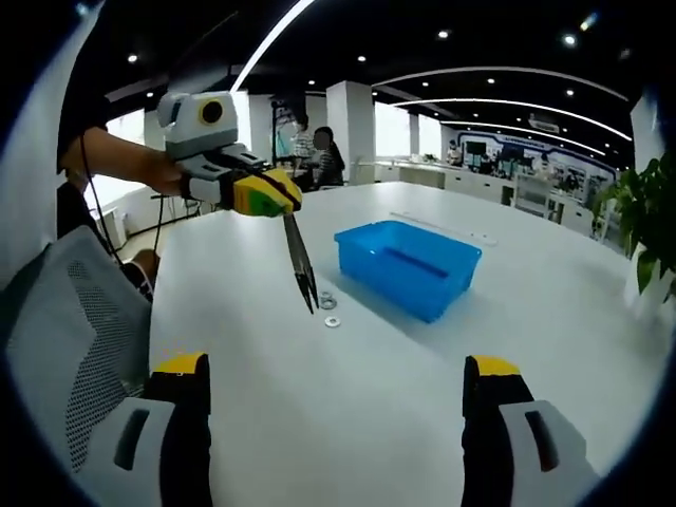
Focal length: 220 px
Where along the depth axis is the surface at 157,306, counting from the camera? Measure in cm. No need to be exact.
23 centimetres
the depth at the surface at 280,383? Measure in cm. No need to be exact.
15 centimetres
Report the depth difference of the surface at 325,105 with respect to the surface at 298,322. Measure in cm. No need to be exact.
399 centimetres
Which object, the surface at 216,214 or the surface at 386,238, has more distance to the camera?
the surface at 216,214
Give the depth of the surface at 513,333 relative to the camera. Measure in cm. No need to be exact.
18 centimetres
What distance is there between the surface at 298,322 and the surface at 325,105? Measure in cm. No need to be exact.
535 centimetres
